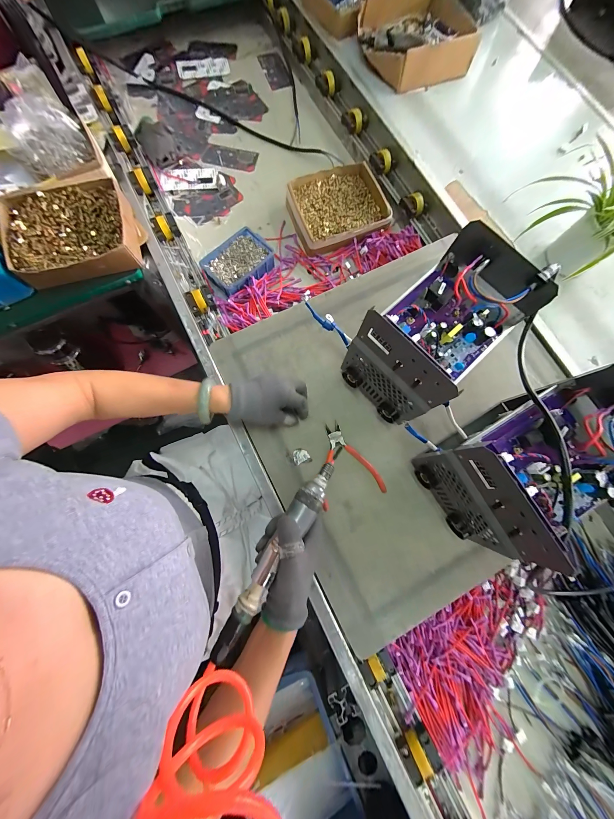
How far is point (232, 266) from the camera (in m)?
0.588
